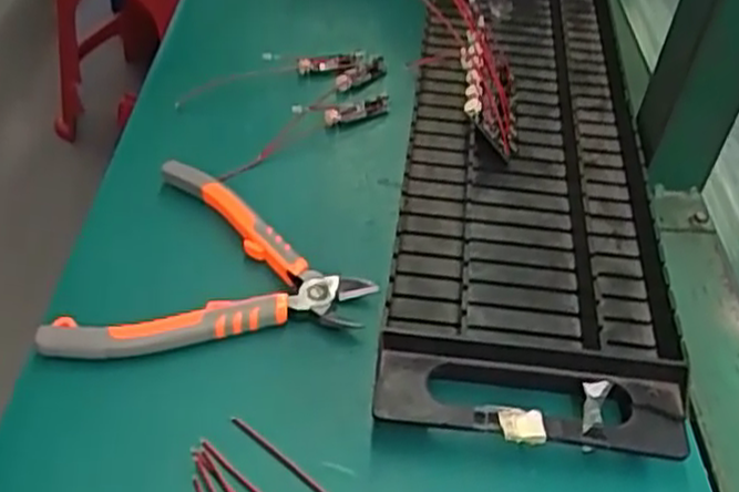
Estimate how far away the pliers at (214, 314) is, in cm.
42.2
